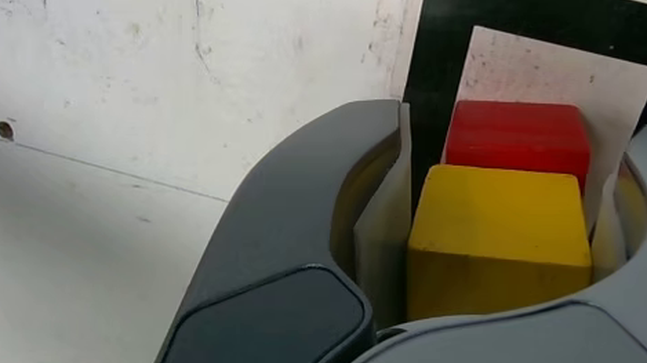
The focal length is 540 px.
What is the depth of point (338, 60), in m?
0.19
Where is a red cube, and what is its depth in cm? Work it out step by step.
Location: (498, 135)
Edges: (452, 122), (589, 151)
Span in pixels = sqrt((589 - 452)^2 + (151 - 122)^2) = 140 px
Physical span: about 4.1 cm
Distance = focal length * physical span / span in pixels = 540 * 4.1 / 140 = 15.8 cm
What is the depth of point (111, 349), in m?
0.28
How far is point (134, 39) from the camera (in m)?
0.20
